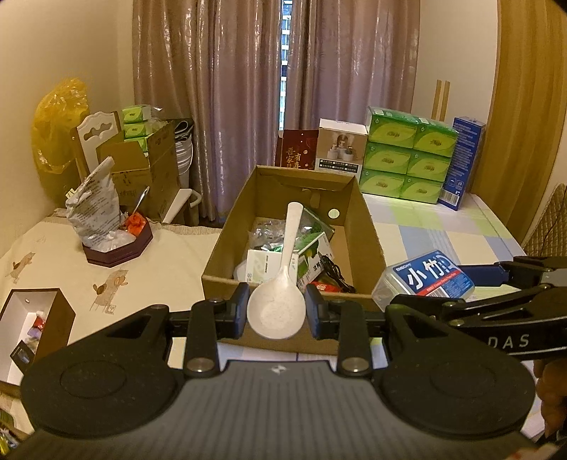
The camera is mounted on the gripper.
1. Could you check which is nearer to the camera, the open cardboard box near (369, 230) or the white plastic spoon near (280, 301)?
white plastic spoon
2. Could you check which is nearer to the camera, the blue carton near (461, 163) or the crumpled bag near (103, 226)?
blue carton
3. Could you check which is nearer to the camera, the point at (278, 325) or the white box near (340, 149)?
point at (278, 325)
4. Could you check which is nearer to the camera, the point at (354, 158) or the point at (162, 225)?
point at (354, 158)
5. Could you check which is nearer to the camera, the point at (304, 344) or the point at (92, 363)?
point at (92, 363)
